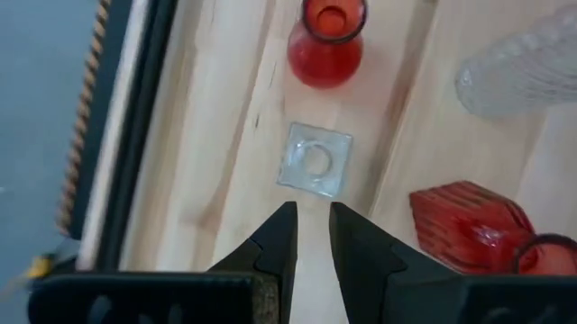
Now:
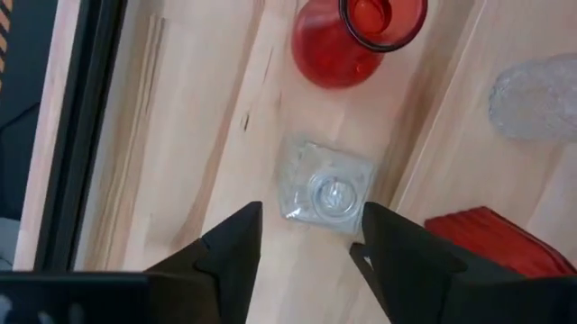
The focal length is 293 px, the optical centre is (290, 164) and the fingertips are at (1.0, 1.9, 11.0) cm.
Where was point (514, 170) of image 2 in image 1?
[492, 145]
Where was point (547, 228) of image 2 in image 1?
[537, 198]
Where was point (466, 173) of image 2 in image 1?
[444, 150]
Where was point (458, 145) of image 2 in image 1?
[433, 125]
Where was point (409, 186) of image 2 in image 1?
[392, 164]
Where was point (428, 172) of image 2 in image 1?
[408, 150]
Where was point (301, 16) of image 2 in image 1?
[292, 33]
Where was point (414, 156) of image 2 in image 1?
[395, 137]
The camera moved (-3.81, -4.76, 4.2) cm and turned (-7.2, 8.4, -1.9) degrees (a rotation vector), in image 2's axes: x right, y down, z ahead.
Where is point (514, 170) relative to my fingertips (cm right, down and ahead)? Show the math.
Same point in image 1: (492, 145)
Lens distortion: small
Corrected for the turn = (492, 145) rotated by (7.2, -8.4, 1.9) degrees = (437, 116)
Shift in x = 437 - 514 = -77 px
Pixels from centre = 437 - 290 = 147 px
Depth = (focal length · move right - pixels from centre · move ahead) / shift = (293 · (-3.81) - 147 · 4.2) / (-77) = (-1116.33 - 617.4) / (-77) = -1733.73 / (-77) = 22.5 cm
Right of the camera ≈ 17.4 cm
Down from the camera ≈ 0.5 cm
Offset = (right, down, depth) - fingertips = (17.4, 0.5, 22.5) - (1.0, 1.9, 11.0) = (16.4, -1.4, 11.5) cm
Would the fingertips close on that exact spot? no
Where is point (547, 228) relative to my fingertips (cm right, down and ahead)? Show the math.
Same point in image 1: (537, 198)
Lens distortion: small
Corrected for the turn = (537, 198) rotated by (7.2, -8.4, 1.9) degrees = (469, 166)
Shift in x = 469 - 547 = -78 px
Pixels from centre = 469 - 290 = 179 px
Depth = (focal length · move right - pixels from centre · move ahead) / shift = (293 · (-3.81) - 179 · 4.2) / (-78) = (-1116.33 - 751.8) / (-78) = -1868.13 / (-78) = 24.0 cm
Right of the camera ≈ 21.4 cm
Down from the camera ≈ 5.3 cm
Offset = (right, down, depth) - fingertips = (21.4, 5.3, 24.0) - (1.0, 1.9, 11.0) = (20.4, 3.4, 13.0) cm
Would the fingertips close on that exact spot? no
